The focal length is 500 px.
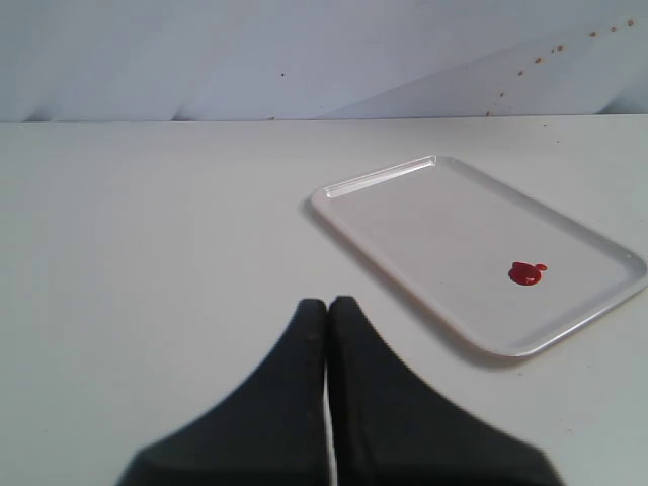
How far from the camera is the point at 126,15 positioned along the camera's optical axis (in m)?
0.574

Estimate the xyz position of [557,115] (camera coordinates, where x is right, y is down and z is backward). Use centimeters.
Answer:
(32.6, -14.6, -69.8)

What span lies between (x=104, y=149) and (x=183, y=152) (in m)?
0.094

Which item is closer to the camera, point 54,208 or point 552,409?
point 552,409

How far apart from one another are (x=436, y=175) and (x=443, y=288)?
0.190 m

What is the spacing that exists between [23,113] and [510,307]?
62.7 centimetres

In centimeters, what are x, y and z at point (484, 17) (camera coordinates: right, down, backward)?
(19.5, -24.5, -60.7)

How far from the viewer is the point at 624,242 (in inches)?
17.86

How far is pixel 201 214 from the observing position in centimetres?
48.4

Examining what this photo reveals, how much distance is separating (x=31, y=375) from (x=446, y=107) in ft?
1.848

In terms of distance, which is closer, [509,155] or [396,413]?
[396,413]

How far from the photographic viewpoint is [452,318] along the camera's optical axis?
36.9 centimetres

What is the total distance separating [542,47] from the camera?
637mm

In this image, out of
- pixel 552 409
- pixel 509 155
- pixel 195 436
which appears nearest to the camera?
pixel 195 436

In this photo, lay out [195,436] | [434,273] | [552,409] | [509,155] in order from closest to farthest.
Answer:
1. [195,436]
2. [552,409]
3. [434,273]
4. [509,155]

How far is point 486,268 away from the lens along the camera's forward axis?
418mm

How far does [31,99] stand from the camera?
63.6 cm

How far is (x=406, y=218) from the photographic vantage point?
1.580 feet

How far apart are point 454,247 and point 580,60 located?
1.250 feet

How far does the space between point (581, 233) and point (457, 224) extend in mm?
109

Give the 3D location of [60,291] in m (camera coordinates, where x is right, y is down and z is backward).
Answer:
(-0.205, 0.055, -0.393)

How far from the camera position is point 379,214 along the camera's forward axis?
1.596 ft

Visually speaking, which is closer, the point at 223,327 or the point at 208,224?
the point at 223,327
